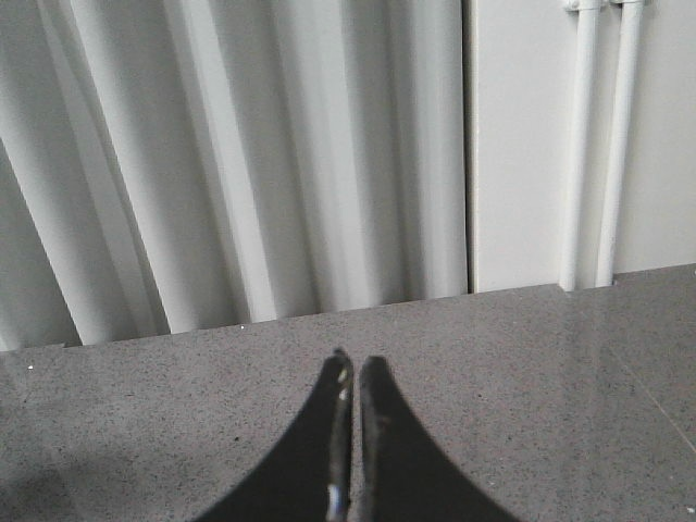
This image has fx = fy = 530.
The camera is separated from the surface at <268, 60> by 0.621 m.
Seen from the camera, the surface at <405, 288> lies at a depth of 0.760 m.
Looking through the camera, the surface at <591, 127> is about 0.629 m away.
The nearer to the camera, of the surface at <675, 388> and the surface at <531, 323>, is the surface at <675, 388>.
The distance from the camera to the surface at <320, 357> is 0.650 m.
